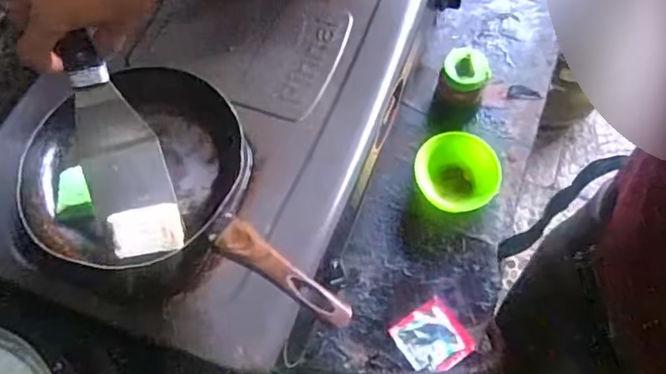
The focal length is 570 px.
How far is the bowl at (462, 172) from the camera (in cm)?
78.2
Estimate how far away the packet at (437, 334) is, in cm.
70.1
